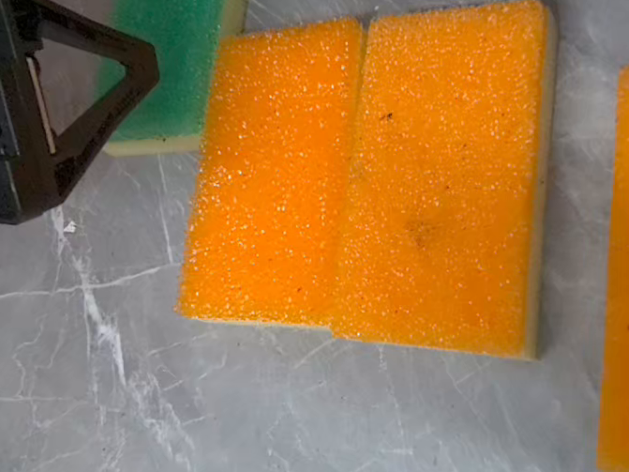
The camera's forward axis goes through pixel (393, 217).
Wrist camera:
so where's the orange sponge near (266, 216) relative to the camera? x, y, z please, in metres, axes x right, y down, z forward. (-0.044, 0.001, 0.243)
